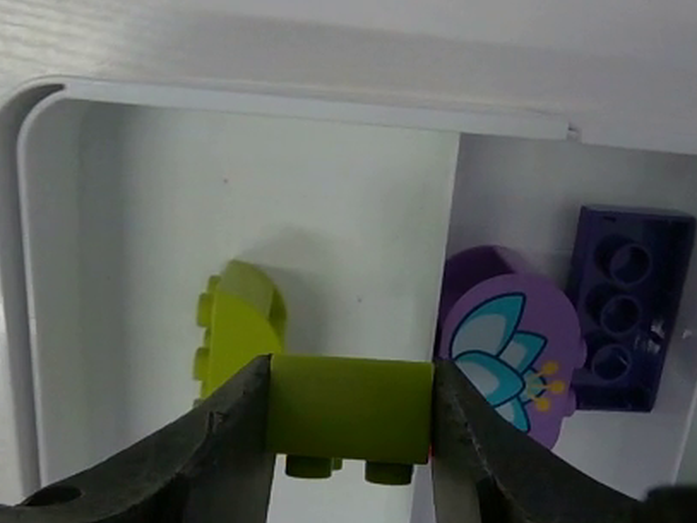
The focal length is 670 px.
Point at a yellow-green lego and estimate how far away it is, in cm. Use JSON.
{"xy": [244, 312], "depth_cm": 17.5}
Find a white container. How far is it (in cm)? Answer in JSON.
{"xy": [132, 187], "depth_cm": 19.2}
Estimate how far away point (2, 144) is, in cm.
15.2
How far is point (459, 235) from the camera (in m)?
0.203
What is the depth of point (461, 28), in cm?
18.9
